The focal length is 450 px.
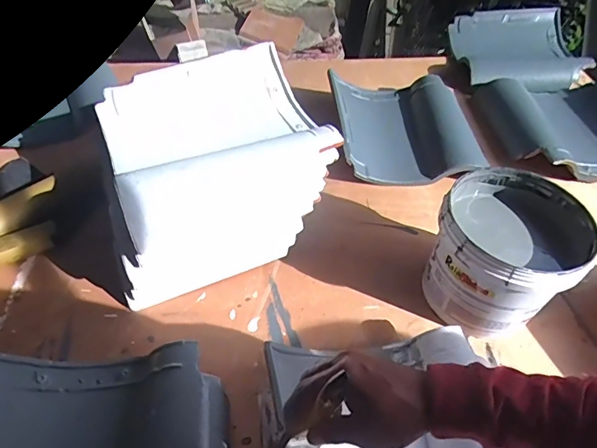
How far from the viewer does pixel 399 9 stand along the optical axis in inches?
75.10

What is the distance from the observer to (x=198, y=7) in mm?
1747

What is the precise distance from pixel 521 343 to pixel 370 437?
39.5cm

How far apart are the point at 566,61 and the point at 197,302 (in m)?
1.153

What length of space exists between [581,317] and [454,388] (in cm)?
45.8

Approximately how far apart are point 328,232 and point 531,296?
0.359 meters

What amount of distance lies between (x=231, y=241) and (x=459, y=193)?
360mm

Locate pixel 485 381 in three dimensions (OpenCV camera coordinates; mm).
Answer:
(157, 132, 375)

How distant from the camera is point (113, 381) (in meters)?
0.573

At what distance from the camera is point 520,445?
35.9 centimetres

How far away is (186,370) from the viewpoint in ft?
1.791

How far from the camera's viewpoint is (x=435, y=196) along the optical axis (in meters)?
0.877

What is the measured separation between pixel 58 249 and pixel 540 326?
2.553 ft

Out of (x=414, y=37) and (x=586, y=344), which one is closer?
(x=586, y=344)

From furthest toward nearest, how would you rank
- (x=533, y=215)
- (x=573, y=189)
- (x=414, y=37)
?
(x=414, y=37) > (x=573, y=189) > (x=533, y=215)

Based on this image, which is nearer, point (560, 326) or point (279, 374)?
point (279, 374)

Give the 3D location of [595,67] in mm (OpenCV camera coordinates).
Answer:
(758, -400, 1137)

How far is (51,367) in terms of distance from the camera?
22.53 inches

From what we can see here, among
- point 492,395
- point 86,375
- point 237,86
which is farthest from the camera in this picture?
point 237,86

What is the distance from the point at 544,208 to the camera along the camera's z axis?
655 mm

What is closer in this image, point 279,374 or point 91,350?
point 279,374

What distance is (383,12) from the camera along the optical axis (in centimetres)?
192.3

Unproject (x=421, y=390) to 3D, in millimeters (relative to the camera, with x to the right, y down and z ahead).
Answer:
(105, 142, 381)
